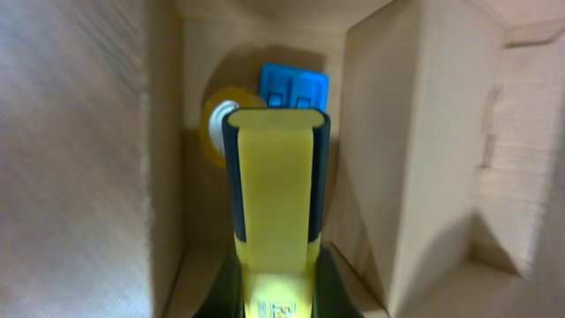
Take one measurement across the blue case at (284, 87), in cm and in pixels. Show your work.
Actual size ≈ 5.4 cm
Edge pixels: (259, 84), (327, 92)
Size in pixels = √((327 − 259)² + (92 − 84)²) = 68 px
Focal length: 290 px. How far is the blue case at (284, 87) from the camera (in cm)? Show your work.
Distance from the camera = focal length × actual size / size in pixels = 290 × 5.4 / 68 = 23.0 cm
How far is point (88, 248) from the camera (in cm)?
23.1
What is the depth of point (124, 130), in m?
0.221
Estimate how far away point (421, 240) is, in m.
0.184
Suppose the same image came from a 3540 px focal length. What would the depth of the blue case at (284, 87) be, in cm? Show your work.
Distance from the camera = focal length × actual size / size in pixels = 3540 × 5.4 / 68 = 281.1 cm
